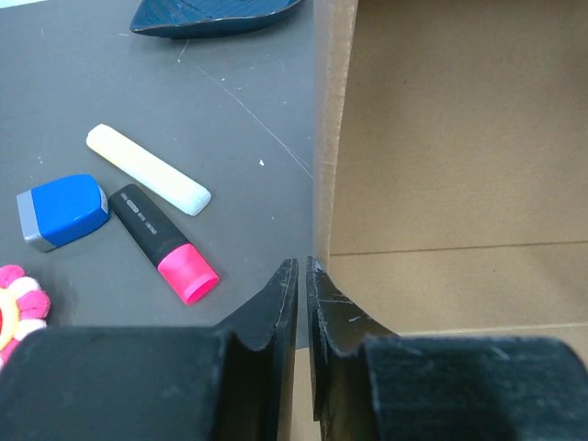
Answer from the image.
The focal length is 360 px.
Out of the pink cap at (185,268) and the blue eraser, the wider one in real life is the blue eraser.
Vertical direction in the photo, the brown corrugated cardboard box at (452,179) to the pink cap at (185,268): down.
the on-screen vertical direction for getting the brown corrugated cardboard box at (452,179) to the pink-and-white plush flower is down
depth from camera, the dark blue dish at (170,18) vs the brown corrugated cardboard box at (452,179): farther
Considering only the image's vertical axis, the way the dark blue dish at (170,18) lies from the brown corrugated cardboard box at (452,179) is up.
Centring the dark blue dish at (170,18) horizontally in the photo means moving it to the right.
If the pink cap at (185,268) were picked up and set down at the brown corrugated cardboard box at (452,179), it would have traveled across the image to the right.
